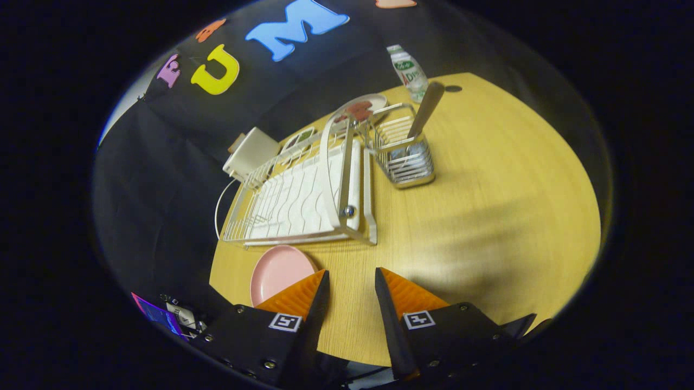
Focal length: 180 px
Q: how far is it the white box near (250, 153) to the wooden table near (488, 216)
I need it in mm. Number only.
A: 696
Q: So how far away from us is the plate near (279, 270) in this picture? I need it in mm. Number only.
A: 299
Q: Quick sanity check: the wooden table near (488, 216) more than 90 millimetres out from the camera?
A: Yes.
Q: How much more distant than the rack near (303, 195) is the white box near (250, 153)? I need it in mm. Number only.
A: 163
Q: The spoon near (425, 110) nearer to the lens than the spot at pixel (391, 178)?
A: Yes.
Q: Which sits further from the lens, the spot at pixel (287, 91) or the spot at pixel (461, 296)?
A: spot at pixel (287, 91)
